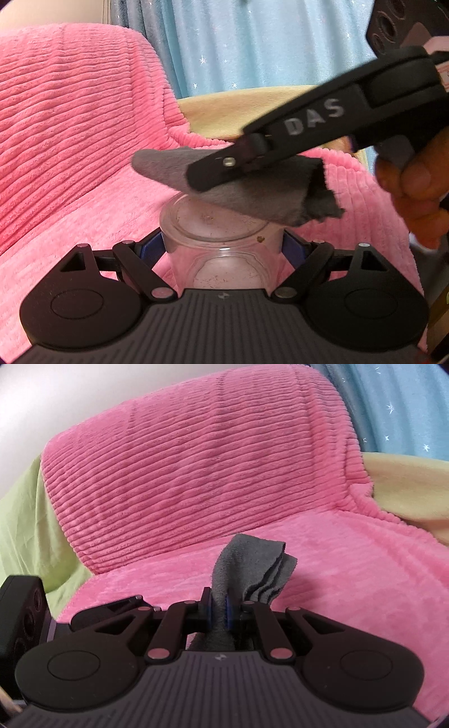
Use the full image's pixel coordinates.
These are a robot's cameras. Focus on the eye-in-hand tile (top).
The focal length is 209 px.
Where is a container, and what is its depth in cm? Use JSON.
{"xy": [222, 238], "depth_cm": 10.0}
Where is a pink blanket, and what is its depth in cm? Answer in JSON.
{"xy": [70, 140], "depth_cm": 28.5}
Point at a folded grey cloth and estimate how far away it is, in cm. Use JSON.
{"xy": [252, 190], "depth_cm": 10.5}
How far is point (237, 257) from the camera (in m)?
0.097
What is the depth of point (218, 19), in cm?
46.1
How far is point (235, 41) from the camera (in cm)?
48.7
